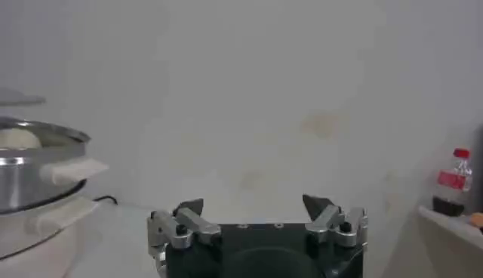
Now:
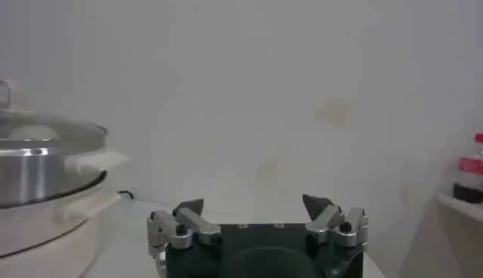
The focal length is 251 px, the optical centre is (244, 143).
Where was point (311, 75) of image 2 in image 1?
[297, 86]
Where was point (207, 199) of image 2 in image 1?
hidden
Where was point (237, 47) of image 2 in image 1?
[225, 56]
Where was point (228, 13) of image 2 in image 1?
[217, 22]
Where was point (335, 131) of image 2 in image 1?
[320, 141]
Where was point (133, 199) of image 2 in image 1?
[116, 203]
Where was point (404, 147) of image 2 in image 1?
[387, 159]
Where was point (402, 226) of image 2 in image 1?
[383, 236]
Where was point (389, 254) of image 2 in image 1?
[370, 264]
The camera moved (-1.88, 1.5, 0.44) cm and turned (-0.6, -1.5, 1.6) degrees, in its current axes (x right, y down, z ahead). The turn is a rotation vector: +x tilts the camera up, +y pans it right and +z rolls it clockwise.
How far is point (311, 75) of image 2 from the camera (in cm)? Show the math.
Match in image 1: (297, 86)
Lens distortion: small
Without the rotation = (297, 86) rotated by (0.6, 1.5, -1.6) degrees = (302, 81)
Parallax in x = 302 − 311 = -9 px, too small to triangulate
Estimated depth ≈ 62.1 cm
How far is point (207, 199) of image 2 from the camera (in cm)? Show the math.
Match in image 1: hidden, so can't triangulate
Estimated depth ≈ 68.7 cm
